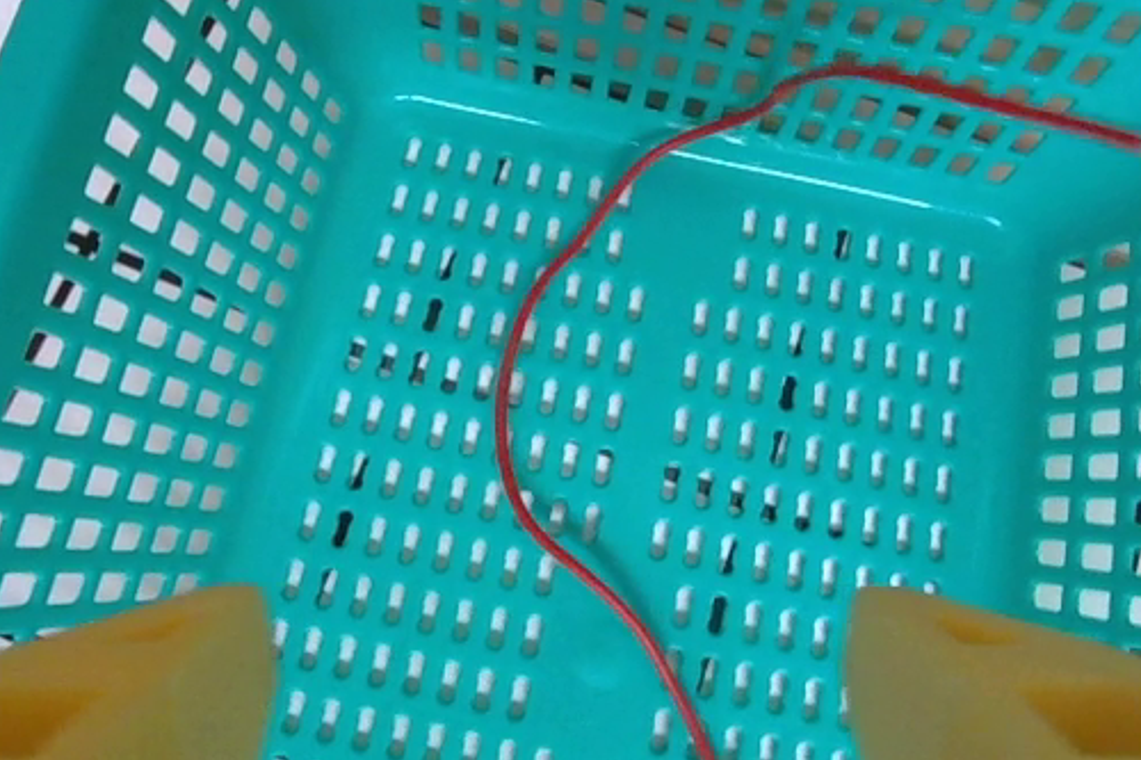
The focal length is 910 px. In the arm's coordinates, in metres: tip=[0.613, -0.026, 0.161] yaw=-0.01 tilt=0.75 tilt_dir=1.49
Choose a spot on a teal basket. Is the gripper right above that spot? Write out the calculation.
Teal basket: at (163, 204)
Going straight down, the gripper lands at: (520, 590)
Error right in the picture ~ -0.076 m
Error up in the picture ~ 0.076 m
Picture right, in the arm's axes = (cos(yaw), sin(yaw)) = (cos(-0.01), sin(-0.01)) = (1.000, -0.010)
Picture up, in the arm's axes = (-sin(yaw), cos(yaw)) = (0.010, 1.000)
Move = error right * picture right + error up * picture up = -0.076 * (1.000, -0.010) + 0.076 * (0.010, 1.000) = (-0.075, 0.077) m
Goal = tip + move = (0.613, -0.026) + (-0.075, 0.077) = (0.538, 0.051) m
Length of the move = sqrt((-0.075)**2 + 0.077**2) = 0.107 m
Lined up (within 0.02 m)? 0.107 >= 0.02, so no
